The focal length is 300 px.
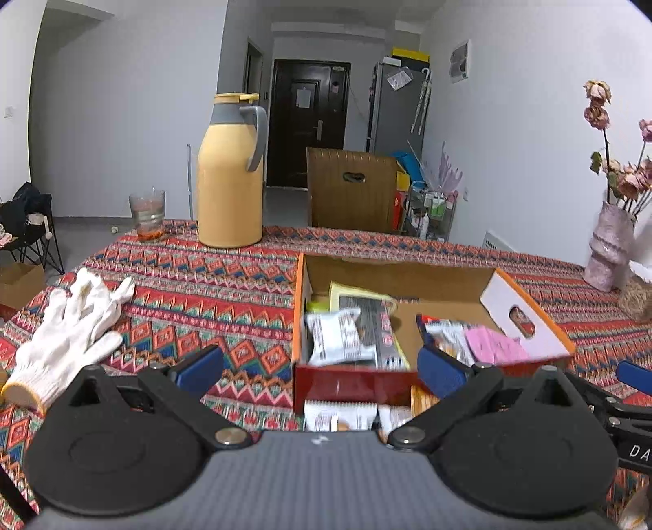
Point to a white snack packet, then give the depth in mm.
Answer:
[336, 336], 286 mm

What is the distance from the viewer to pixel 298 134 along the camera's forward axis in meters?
4.400

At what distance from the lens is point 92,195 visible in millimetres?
2573

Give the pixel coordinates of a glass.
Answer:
(148, 214)

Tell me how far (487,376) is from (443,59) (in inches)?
117.49

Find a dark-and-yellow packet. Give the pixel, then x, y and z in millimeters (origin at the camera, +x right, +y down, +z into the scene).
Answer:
(373, 310), at (60, 44, 346)

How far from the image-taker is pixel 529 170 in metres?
1.126

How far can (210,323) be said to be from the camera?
0.372 m

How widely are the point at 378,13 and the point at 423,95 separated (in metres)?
1.583

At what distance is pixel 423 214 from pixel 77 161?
3.510 m

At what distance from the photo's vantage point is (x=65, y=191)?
252.0 centimetres

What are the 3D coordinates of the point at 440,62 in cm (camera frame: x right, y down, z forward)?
(109.4, -193.6, 216.0)

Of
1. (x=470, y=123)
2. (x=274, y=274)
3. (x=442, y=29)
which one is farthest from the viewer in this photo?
(x=442, y=29)

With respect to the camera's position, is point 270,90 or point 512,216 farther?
point 270,90

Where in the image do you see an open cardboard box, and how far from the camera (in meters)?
(355,385), 0.240 meters

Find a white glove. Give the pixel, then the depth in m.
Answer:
[71, 330], 0.282 m

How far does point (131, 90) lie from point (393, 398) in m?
3.241

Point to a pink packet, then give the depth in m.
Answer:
(495, 347), 0.282 m

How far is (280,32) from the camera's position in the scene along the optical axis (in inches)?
139.72

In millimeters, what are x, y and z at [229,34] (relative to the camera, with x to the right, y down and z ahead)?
(-856, -2216, 2102)

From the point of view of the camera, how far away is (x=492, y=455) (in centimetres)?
4.6

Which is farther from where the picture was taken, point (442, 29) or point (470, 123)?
point (442, 29)

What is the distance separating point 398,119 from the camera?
2.701 metres
